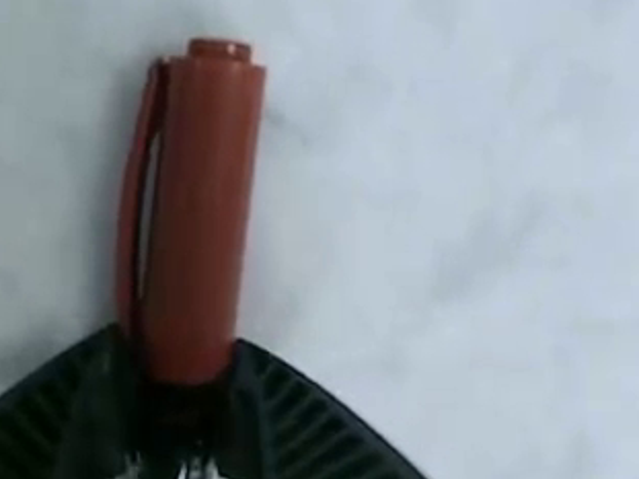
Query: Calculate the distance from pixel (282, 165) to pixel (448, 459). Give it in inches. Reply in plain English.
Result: The distance of pixel (282, 165) from pixel (448, 459) is about 2.0 inches.
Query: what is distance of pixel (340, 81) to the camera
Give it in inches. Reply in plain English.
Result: From the viewpoint of this photo, pixel (340, 81) is 5.1 inches away.
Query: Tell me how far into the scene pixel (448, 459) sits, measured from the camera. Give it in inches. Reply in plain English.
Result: The distance between the lens and pixel (448, 459) is 5.6 inches.
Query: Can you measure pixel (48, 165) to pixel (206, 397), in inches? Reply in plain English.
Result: In the real scene, pixel (48, 165) and pixel (206, 397) are separated by 1.5 inches, point to point.
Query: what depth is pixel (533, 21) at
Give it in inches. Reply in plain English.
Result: The estimated depth of pixel (533, 21) from the camera is 5.2 inches.
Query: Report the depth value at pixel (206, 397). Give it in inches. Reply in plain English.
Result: Pixel (206, 397) is at a depth of 4.8 inches.
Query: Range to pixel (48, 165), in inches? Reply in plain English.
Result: The estimated depth of pixel (48, 165) from the camera is 4.8 inches.
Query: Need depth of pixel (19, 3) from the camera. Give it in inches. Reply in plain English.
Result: The camera's distance to pixel (19, 3) comes out to 4.6 inches.
